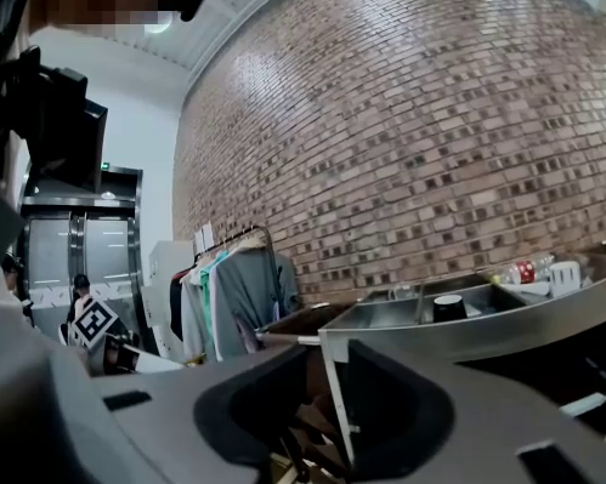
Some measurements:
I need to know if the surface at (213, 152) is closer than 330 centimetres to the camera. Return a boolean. true
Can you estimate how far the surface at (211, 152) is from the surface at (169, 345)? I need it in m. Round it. Roughly 2.37 metres.
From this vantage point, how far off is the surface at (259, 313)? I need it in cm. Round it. 88 centimetres.
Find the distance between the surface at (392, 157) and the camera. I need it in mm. Depth: 753 millimetres.
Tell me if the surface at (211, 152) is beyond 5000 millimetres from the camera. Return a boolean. false
